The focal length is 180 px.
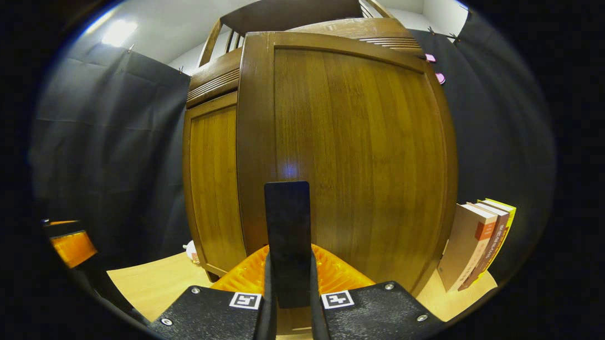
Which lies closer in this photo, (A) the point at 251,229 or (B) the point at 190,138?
(A) the point at 251,229

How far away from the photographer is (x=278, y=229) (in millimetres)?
119

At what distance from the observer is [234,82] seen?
0.33 m

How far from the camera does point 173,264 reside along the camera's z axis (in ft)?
1.57

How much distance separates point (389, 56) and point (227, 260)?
0.58 metres

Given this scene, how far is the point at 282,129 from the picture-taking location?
195 mm

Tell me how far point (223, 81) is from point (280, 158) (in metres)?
0.32

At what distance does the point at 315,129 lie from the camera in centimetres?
20.2

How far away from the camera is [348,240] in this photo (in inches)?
8.30

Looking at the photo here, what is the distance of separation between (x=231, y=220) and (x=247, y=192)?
203mm

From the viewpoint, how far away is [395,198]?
21.8 centimetres

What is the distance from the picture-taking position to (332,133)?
0.21 meters

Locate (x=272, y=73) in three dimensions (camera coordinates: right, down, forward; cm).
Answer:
(-3.4, -13.3, 18.4)

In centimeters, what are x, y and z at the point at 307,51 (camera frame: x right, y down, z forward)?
(1.1, -18.6, 19.4)

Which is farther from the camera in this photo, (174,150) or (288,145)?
(174,150)

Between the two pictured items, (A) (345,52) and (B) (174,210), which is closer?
(A) (345,52)

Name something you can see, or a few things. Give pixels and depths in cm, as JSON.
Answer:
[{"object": "panel", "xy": [355, 165], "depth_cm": 21.2}]

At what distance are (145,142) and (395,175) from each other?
1.26 metres
